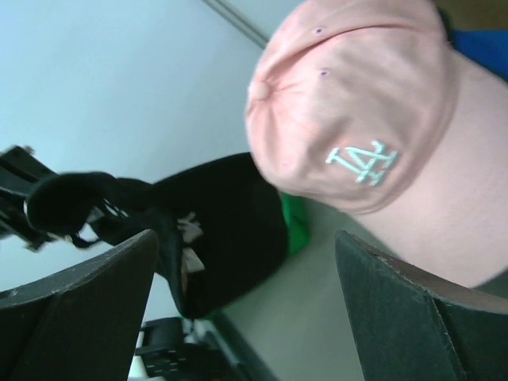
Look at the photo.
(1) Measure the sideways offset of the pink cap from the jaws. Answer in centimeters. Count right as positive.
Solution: 8.3
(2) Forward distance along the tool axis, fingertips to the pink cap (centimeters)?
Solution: 8.1
